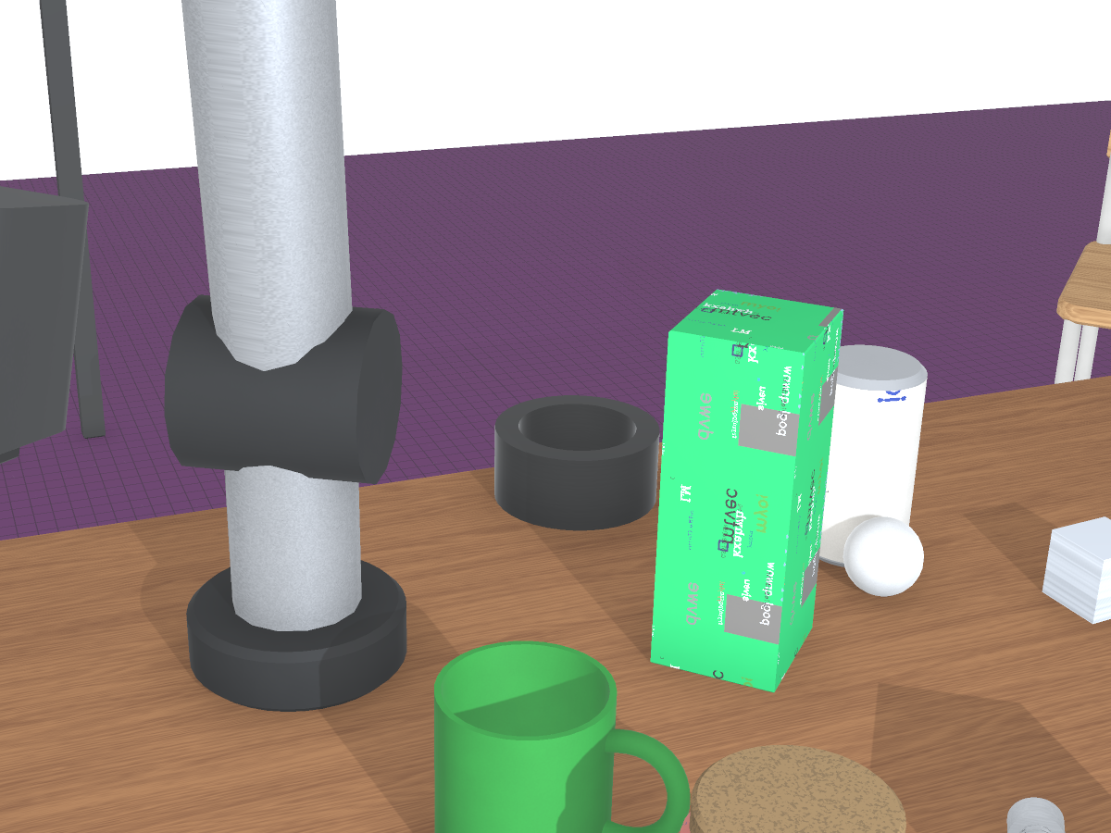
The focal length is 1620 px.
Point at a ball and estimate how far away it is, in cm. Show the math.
Location: (883, 556)
Edge pixels: (843, 556), (923, 556)
Apparent span = 923 − 843 = 80 px
Physical span ≈ 4.5 cm
Distance from the camera = focal length × physical span ÷ apparent span = 1620 × 4.5 ÷ 80 = 91.1 cm
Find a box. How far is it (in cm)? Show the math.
Location: (743, 485)
Edge pixels: (720, 678), (758, 295)
Apparent span = √((758 − 720)² + (678 − 295)²) = 385 px
Physical span ≈ 20.2 cm
Distance from the camera = focal length × physical span ÷ apparent span = 1620 × 20.2 ÷ 385 = 85.0 cm
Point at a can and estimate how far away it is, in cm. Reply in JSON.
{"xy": [871, 441], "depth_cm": 94.1}
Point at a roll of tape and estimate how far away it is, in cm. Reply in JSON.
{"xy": [576, 476], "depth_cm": 100.0}
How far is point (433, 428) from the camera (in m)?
3.235
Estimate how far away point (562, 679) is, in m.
0.731
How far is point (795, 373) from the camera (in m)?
0.779
